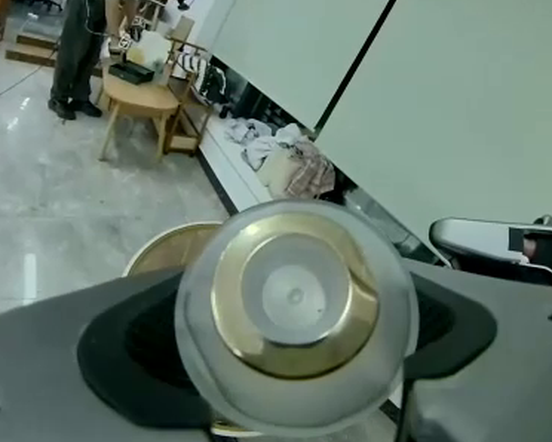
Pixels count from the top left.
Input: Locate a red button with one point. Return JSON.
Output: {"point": null}
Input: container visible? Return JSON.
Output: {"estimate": true}
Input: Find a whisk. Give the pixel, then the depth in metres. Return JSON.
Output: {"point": null, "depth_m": null}
